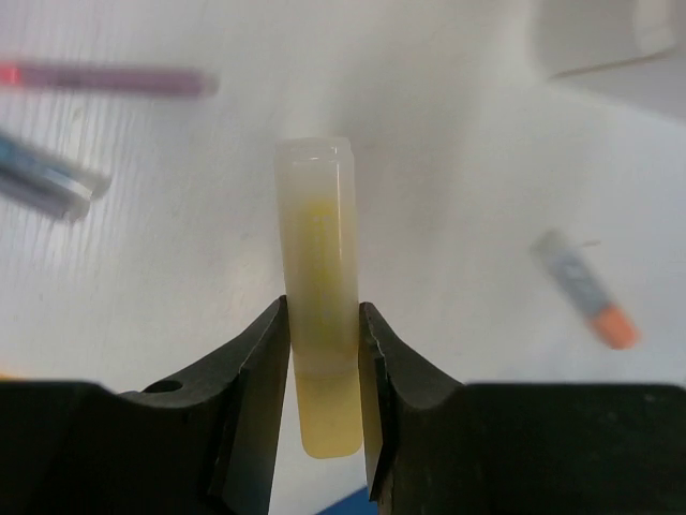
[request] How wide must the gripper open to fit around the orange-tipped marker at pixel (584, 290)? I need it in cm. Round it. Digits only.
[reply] 3
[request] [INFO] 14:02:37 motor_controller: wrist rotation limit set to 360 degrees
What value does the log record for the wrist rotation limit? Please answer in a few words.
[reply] 360 degrees
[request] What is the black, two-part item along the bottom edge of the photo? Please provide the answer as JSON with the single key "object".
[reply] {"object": "gripper jaws"}
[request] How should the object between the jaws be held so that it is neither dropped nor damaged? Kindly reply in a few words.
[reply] Firmly but gently, by its sides.
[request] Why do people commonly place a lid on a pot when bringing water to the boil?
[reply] A lid traps heat, so the water boils sooner.
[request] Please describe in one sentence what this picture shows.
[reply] Two black gripper jaws hold an upright, pale stick-shaped object above a light surface on which several blurry, pen-like items lie.
